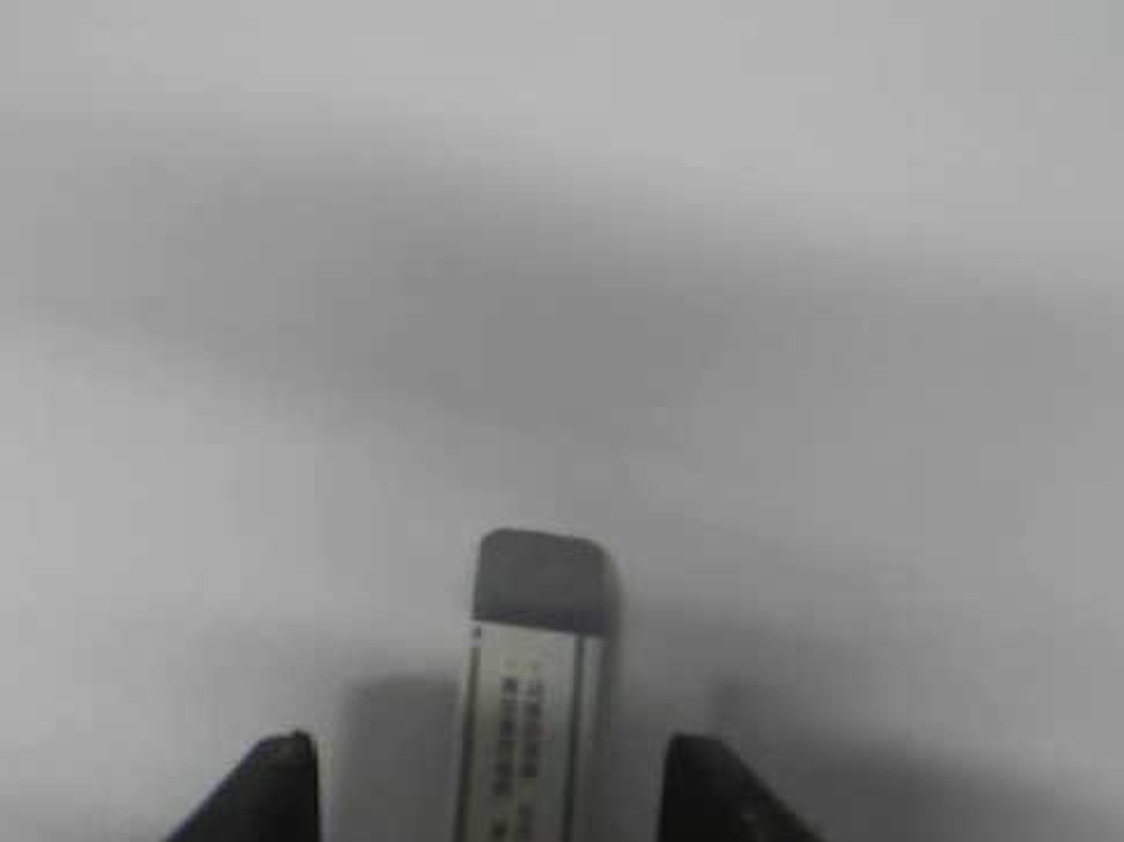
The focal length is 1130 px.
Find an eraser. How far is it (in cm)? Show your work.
Position in the image: (521, 808)
Endpoints: (454, 817), (585, 832)
Span in the image = √((585 - 454)² + (832 - 817)²) = 132 px
Real span ≈ 1.5 cm
Depth = focal length · real span / span in the image = 1130 · 1.5 / 132 = 12.8 cm
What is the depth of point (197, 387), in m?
0.14
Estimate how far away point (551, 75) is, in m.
0.15
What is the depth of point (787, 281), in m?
0.14
